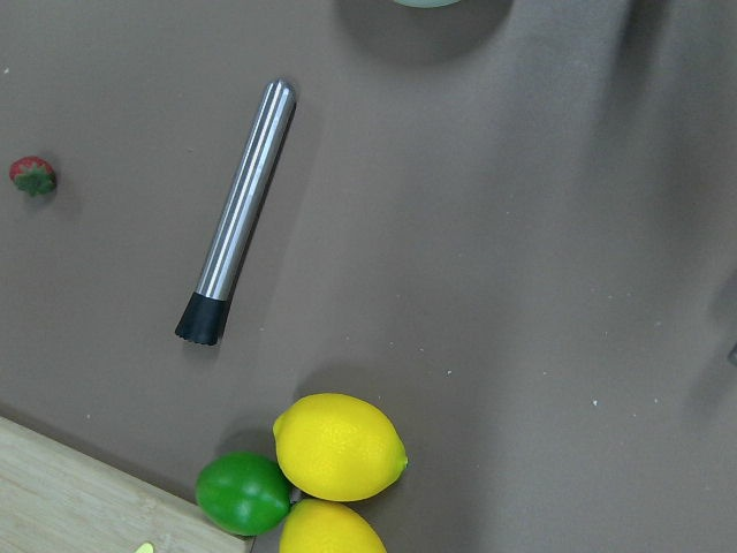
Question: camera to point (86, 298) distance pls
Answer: 448 millimeters

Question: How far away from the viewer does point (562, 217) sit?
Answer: 365 millimeters

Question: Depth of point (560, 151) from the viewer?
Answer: 368 millimeters

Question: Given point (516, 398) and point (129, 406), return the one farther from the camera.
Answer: point (129, 406)

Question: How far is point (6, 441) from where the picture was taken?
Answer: 442 millimeters

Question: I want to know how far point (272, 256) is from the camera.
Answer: 412 millimeters

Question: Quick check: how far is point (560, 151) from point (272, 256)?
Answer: 223 millimeters

